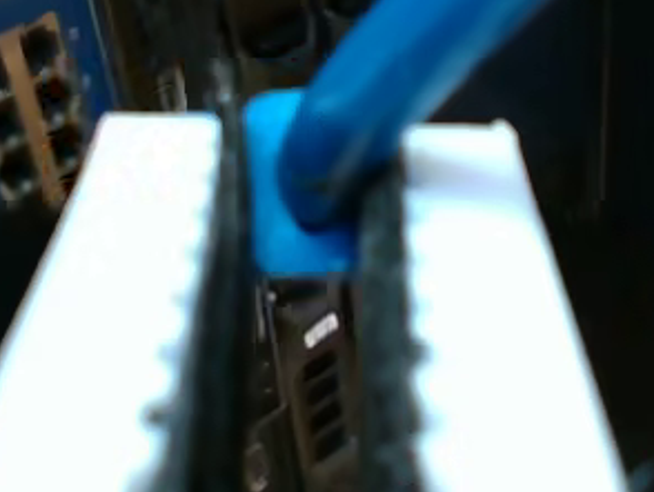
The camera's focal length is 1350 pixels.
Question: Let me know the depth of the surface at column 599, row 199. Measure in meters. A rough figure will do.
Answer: around 0.56 meters

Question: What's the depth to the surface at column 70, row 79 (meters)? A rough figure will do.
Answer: around 0.34 meters

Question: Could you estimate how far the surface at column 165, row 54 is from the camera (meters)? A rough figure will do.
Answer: around 0.35 meters

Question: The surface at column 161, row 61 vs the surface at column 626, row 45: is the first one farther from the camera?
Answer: no

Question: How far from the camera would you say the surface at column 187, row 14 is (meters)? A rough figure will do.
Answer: around 0.34 meters

